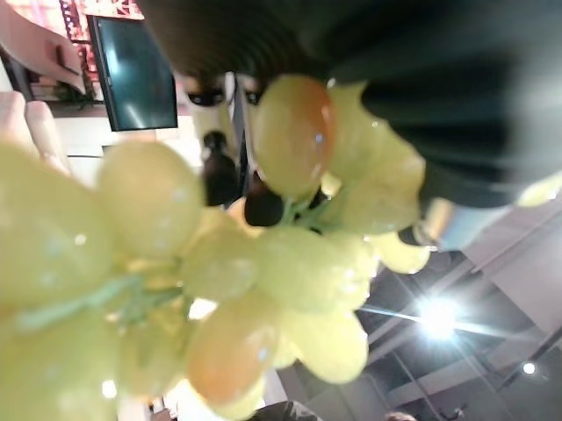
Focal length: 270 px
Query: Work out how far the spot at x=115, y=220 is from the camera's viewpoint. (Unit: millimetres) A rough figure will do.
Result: Approx. 67 millimeters
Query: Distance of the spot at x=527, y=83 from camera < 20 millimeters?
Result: Nope
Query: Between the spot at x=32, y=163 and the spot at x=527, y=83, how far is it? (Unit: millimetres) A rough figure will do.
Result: Approx. 95 millimeters
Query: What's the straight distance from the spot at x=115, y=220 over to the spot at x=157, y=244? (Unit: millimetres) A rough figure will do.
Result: Approx. 11 millimeters
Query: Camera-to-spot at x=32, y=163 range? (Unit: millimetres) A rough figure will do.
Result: Approx. 59 millimeters
